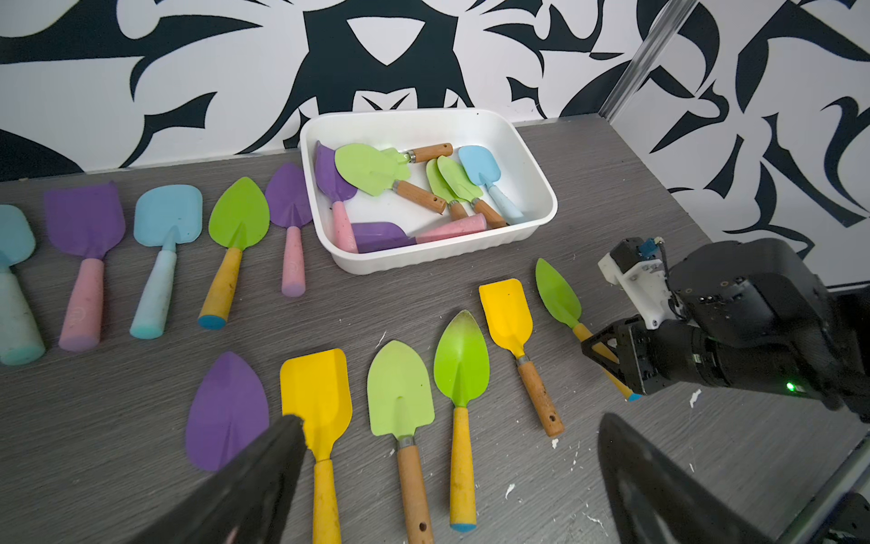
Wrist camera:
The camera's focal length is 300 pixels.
[INFO] end effector tip to the green shovel at column 558, row 294 distance: 39.8 cm
